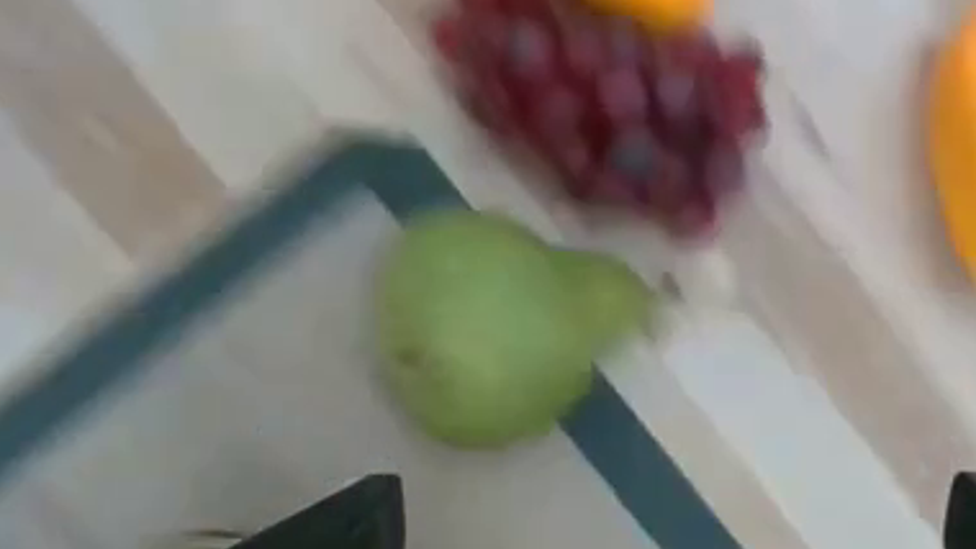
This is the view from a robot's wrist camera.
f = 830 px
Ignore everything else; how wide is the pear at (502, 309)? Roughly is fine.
approximately 3 in
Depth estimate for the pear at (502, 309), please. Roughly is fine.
approximately 11 in
